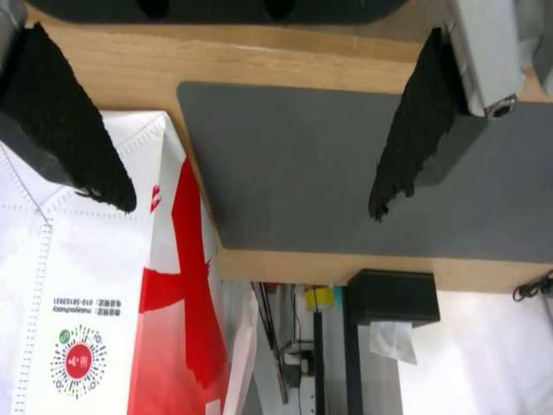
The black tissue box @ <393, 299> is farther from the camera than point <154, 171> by 16 inches.
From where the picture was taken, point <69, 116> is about 4 inches away.
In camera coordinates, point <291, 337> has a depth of 83 inches.
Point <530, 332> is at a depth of 35 inches.
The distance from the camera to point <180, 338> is 11 inches.
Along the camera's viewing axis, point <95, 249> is 10 inches out.
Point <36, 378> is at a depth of 9 inches.
